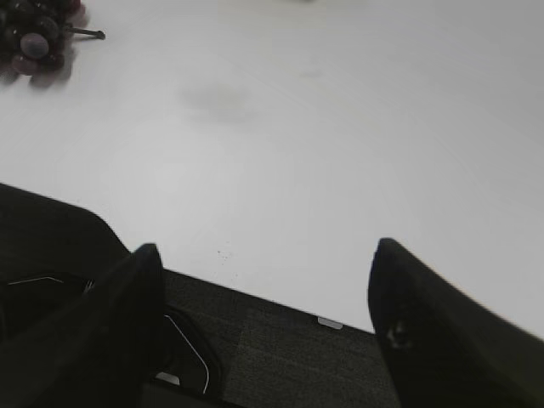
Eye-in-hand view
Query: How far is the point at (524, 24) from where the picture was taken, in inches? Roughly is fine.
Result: Estimated at 14 inches.
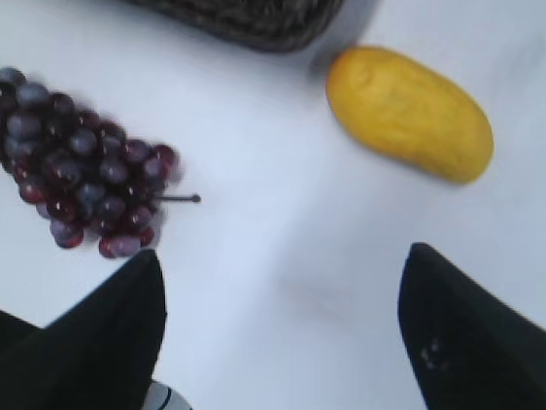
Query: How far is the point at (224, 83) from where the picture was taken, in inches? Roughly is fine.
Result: Estimated at 12 inches.
